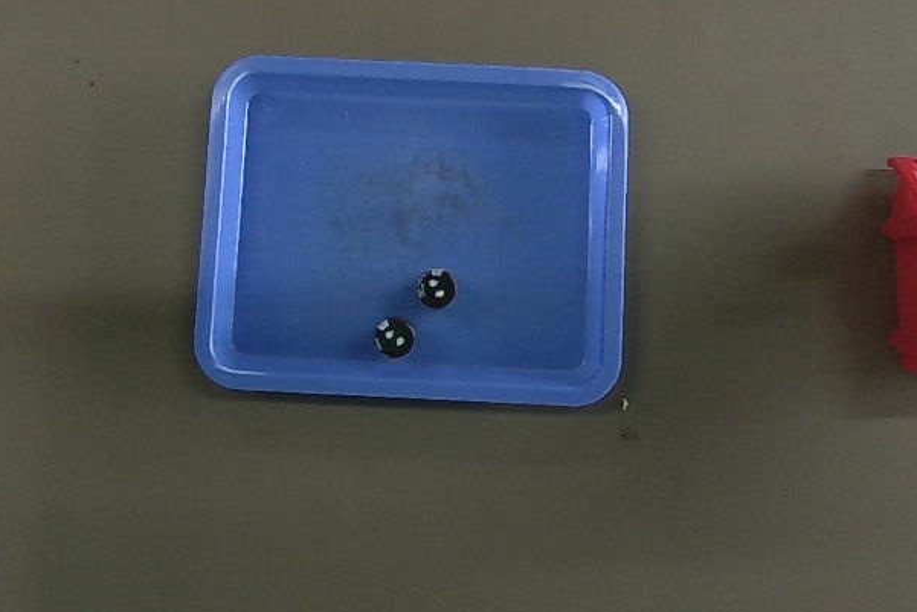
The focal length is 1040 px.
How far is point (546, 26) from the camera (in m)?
0.87
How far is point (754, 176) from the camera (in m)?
0.85
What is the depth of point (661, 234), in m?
0.85
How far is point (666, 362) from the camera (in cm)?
84.0
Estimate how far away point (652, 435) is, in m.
0.84
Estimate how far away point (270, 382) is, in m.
0.81
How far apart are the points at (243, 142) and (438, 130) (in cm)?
15.9
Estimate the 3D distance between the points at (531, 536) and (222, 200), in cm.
36.0
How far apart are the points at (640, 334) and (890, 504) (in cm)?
23.5
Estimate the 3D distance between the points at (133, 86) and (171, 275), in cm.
16.2
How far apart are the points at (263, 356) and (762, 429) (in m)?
0.40
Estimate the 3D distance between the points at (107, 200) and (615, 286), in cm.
41.5
